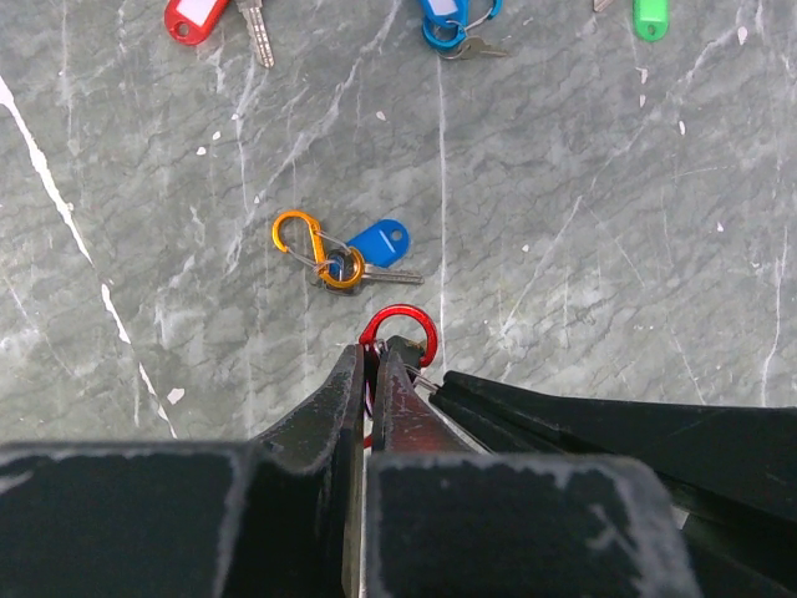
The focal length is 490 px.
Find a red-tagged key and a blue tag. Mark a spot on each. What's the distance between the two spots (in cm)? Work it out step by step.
Red-tagged key: pixel (197, 18), depth ≈ 23.1 cm
Blue tag: pixel (445, 25), depth ≈ 25.3 cm
Gap in the image plane ≈ 12.1 cm
Depth gap = 25.3 - 23.1 = 2.2 cm
Distance = √(gap in the image plane² + depth gap²) = √(12.1² + 2.2²) = 12.3 cm
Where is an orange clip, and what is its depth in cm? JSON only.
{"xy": [339, 279], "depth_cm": 25.3}
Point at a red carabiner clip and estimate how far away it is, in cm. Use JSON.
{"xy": [399, 310], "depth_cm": 15.0}
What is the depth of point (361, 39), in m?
0.26
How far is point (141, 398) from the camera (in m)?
0.24
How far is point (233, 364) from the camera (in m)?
0.25
